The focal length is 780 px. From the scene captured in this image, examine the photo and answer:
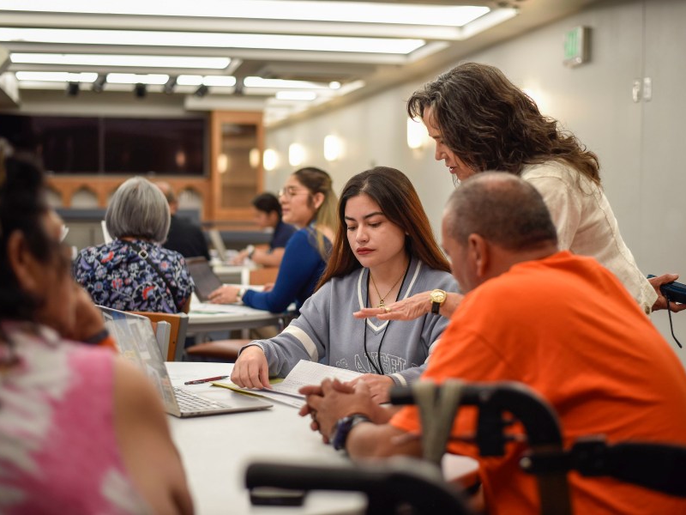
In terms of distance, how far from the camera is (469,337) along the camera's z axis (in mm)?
1311

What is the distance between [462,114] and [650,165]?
3.08 meters

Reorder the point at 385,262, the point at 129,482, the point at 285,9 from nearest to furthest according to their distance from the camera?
the point at 129,482
the point at 385,262
the point at 285,9

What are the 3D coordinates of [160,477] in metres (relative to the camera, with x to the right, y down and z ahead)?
(-0.24, 0.29, 1.02)

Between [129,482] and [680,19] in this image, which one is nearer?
[129,482]

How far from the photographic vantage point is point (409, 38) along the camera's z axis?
6.14m

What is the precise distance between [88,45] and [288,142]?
25.5ft

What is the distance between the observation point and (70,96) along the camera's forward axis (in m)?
9.37

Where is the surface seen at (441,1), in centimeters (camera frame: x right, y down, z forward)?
(63, -165, 500)

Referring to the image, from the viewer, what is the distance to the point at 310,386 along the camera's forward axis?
5.50ft

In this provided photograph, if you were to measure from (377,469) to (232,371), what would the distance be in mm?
1369

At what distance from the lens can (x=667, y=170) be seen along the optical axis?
4.69m

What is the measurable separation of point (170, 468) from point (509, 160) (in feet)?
4.80

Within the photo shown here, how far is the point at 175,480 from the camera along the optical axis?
106 centimetres

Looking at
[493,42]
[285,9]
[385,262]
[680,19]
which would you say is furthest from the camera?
[493,42]

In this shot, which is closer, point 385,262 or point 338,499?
point 338,499

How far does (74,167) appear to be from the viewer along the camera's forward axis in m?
10.2

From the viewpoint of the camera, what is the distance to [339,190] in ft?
38.8

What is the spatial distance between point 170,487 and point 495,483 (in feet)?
2.00

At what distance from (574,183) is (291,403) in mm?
956

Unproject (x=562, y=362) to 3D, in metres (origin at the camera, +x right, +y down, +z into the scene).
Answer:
(0.36, 0.17, 1.28)

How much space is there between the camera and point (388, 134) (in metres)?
9.65
